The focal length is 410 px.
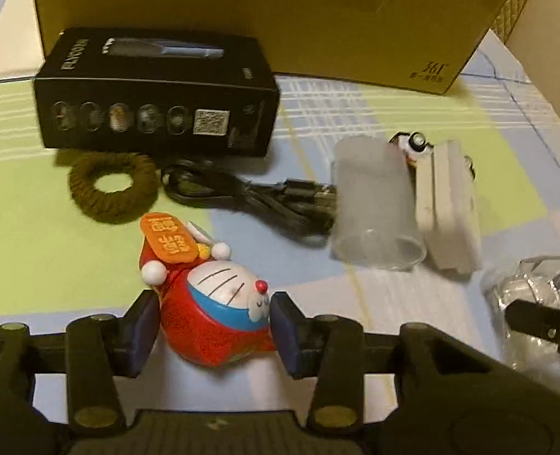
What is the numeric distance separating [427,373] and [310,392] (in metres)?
0.121

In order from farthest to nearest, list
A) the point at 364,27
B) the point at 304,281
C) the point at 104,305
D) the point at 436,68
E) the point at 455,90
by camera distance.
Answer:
the point at 455,90 → the point at 436,68 → the point at 364,27 → the point at 304,281 → the point at 104,305

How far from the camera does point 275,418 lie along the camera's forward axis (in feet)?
0.206

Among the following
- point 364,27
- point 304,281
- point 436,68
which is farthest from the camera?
point 436,68

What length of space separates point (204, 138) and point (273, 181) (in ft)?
0.171

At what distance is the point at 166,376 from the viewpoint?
172mm

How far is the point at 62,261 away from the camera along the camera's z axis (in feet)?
0.597

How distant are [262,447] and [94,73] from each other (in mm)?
184

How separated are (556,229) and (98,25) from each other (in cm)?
39.5

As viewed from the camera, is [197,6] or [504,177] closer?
[197,6]

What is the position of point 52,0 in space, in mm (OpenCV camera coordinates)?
(-133, -137, 190)

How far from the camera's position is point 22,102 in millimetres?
219

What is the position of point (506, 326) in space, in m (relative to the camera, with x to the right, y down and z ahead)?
(0.146, 0.064, 0.228)

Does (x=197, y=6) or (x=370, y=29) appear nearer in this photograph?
(x=197, y=6)

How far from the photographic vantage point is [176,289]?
150 millimetres

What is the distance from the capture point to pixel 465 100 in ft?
1.167

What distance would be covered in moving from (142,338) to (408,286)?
0.558ft

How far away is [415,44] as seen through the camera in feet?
0.924

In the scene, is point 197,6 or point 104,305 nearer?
point 104,305

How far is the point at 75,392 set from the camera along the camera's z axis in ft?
0.210

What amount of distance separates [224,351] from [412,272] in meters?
0.136

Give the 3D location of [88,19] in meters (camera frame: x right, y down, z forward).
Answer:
(-0.116, -0.130, 0.211)

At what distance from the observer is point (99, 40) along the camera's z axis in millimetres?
201
